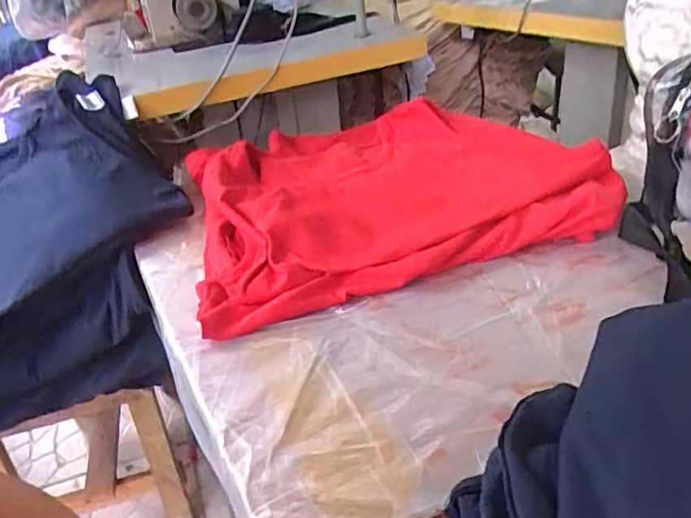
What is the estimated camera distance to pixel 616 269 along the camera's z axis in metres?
0.54

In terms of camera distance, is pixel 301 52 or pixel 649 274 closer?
pixel 649 274

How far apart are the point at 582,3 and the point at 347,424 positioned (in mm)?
1040

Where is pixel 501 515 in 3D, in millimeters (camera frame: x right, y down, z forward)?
(76, 125, 296)

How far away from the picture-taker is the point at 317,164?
761 millimetres

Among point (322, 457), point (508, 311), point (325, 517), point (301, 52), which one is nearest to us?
point (325, 517)

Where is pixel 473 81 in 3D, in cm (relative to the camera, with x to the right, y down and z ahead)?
(29.4, -40.9, 140.4)

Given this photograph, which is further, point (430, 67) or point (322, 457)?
point (430, 67)

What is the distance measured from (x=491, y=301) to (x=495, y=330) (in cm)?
3.9

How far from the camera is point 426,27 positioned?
125.2 centimetres

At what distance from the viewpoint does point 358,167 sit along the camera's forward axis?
0.74 m

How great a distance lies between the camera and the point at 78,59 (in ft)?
4.59

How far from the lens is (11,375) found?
69.5 centimetres

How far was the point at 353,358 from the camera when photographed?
0.48m

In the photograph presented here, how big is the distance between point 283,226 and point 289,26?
0.48 meters

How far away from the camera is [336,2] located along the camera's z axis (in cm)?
129.2

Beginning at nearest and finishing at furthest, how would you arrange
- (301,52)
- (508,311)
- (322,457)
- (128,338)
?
(322,457), (508,311), (128,338), (301,52)

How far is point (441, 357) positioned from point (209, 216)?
316 millimetres

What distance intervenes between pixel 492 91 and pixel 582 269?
992mm

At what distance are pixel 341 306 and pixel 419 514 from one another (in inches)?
8.70

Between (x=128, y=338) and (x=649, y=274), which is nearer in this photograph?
(x=649, y=274)

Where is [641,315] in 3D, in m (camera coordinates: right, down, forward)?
(0.175, 0.033, 0.364)

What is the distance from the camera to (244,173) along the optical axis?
0.71 m
